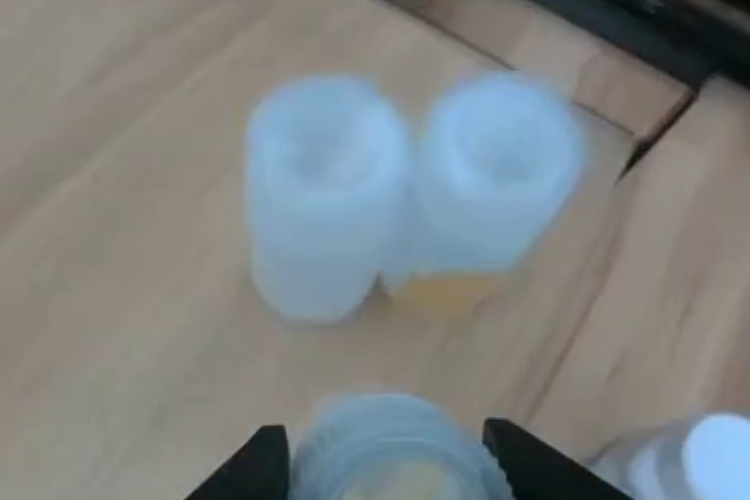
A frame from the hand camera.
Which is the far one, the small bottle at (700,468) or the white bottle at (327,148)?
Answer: small bottle
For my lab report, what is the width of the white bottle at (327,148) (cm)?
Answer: 3.0
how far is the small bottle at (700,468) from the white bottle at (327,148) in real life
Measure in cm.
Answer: 19.5
